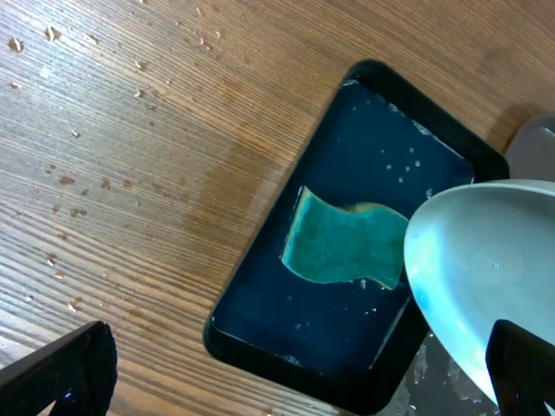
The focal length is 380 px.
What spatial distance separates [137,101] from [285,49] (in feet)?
0.417

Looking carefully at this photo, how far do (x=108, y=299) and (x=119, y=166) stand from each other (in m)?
0.108

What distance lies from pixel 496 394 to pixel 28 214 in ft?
1.047

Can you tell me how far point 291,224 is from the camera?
307mm

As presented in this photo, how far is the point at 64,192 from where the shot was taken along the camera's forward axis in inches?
11.64

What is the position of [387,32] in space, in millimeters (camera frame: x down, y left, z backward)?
(-158, -100, -331)

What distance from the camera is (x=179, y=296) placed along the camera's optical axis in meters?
0.323

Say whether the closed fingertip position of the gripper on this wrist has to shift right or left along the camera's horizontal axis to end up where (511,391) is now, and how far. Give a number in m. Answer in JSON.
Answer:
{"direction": "right", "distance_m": 0.048}

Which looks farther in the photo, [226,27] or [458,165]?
[458,165]

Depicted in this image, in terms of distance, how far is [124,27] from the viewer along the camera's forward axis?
29.0 centimetres

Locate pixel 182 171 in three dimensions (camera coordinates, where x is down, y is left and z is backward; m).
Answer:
(-0.030, 0.077, -0.311)

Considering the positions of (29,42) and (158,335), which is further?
(158,335)

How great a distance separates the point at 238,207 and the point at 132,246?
0.298 feet

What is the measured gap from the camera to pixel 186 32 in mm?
299

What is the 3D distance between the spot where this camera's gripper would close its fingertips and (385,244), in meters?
0.240

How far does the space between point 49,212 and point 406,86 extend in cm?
29.9

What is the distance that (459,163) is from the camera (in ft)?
1.172

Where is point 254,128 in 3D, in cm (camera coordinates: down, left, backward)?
(-6.7, 1.8, -31.8)

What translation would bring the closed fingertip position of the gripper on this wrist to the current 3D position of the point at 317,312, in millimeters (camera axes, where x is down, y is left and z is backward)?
(64, -32, -253)

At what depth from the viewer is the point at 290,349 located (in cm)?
34.8

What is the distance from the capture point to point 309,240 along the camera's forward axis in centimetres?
30.7

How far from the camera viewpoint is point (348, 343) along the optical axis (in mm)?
358

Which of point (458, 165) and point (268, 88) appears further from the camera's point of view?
point (458, 165)

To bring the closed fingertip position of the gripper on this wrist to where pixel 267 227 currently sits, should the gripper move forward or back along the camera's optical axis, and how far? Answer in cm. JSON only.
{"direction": "forward", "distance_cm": 23.3}

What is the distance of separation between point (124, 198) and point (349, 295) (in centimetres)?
21.5
